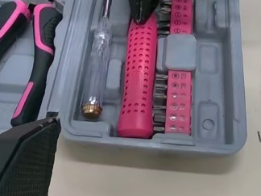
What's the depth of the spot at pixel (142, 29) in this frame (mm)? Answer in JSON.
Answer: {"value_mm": 235}
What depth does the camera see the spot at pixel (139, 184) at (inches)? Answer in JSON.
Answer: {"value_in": 8.0}
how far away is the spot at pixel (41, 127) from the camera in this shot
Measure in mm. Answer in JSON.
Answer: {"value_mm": 90}
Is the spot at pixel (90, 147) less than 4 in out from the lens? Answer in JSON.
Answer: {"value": false}
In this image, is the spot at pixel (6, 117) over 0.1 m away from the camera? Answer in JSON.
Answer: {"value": true}
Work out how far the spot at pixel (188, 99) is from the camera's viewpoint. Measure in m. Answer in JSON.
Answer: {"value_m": 0.210}
